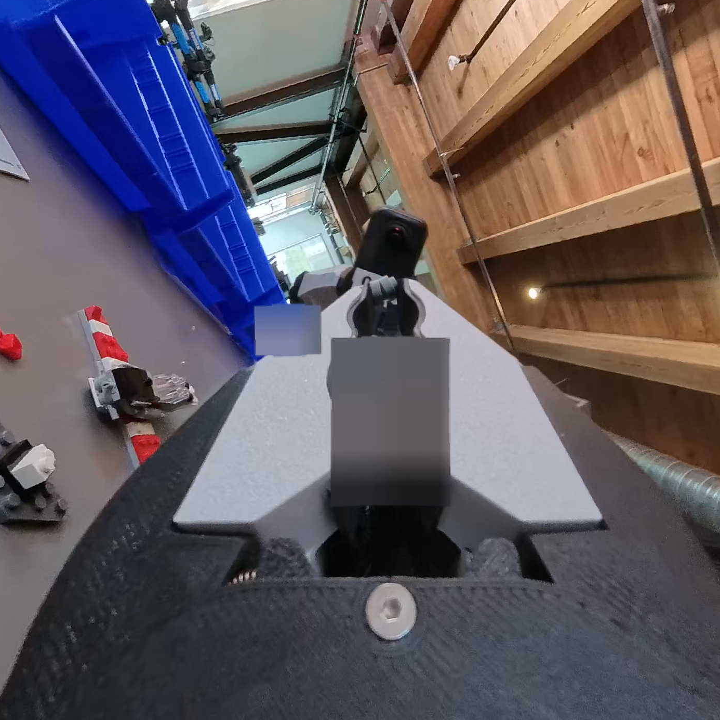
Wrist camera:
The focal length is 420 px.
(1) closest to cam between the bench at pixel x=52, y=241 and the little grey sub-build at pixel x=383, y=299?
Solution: The little grey sub-build
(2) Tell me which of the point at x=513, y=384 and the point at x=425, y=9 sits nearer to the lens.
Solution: The point at x=513, y=384
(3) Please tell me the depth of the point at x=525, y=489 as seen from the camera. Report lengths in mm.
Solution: 69 millimeters
